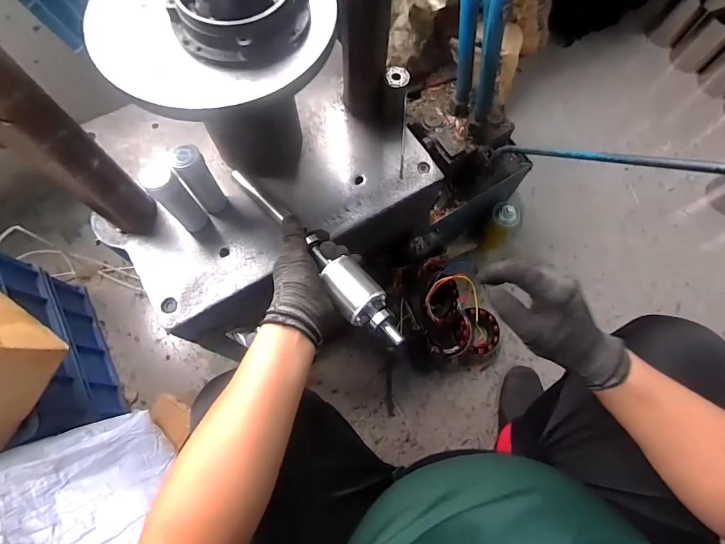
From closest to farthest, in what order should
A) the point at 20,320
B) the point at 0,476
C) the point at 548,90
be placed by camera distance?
the point at 0,476 < the point at 20,320 < the point at 548,90

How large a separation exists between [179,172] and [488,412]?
0.81m

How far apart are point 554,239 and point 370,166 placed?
0.69m

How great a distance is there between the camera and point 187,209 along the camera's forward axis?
1.713 feet

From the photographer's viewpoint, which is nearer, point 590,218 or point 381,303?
point 381,303

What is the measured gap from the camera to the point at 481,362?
924 mm

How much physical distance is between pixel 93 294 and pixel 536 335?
100.9 centimetres

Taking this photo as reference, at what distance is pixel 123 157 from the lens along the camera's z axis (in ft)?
1.94

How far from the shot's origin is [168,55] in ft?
1.31

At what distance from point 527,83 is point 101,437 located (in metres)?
1.47

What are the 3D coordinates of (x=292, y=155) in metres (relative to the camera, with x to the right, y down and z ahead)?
(-0.106, -0.176, 0.583)

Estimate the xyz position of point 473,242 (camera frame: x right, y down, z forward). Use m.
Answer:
(0.282, -0.074, 0.984)

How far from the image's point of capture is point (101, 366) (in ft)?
2.84

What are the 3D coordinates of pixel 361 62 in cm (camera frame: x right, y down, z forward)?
(-0.1, -29.7, 54.5)

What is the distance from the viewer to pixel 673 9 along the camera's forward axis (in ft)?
3.96

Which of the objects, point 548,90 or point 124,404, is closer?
point 124,404

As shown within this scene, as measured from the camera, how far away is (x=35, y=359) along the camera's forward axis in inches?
22.41

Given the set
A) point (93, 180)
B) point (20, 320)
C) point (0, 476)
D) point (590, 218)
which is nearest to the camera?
point (93, 180)

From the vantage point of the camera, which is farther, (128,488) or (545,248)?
(545,248)

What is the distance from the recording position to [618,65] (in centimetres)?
136.0

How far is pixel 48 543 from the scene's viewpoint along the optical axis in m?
0.53

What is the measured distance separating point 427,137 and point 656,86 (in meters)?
1.10

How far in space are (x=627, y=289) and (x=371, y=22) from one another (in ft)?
3.13
